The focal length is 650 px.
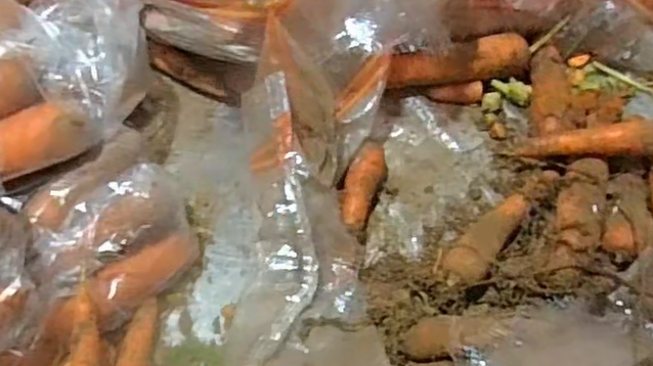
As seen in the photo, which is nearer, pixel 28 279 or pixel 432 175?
pixel 28 279

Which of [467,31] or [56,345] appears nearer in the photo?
[56,345]

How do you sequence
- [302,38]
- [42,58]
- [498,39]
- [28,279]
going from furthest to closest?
[498,39]
[302,38]
[42,58]
[28,279]

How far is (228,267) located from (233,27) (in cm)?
23.1

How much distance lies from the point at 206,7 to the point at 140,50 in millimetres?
80

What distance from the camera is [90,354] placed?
50.8 centimetres

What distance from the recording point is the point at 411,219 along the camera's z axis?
2.098ft

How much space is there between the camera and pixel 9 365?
496mm

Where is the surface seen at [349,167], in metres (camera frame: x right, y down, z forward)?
(0.023, -0.016, 0.641)

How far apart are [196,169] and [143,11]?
17.1cm

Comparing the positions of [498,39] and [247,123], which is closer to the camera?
[247,123]

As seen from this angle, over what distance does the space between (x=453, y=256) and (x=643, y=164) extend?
220 millimetres

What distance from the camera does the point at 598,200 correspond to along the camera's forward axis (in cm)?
60.7

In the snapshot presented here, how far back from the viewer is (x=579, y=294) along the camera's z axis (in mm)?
550

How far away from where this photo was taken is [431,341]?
528 mm

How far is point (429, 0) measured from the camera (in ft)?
1.997

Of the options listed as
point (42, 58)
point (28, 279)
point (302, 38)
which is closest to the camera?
point (28, 279)

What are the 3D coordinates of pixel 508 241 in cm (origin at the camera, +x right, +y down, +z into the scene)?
(17.0, 5.5, 60.7)

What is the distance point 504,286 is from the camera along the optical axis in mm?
570

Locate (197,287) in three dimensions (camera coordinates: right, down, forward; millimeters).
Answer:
(-119, 97, 598)

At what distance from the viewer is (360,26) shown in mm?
624

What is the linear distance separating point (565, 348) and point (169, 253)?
343 millimetres

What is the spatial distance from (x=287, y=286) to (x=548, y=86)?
35.0 centimetres
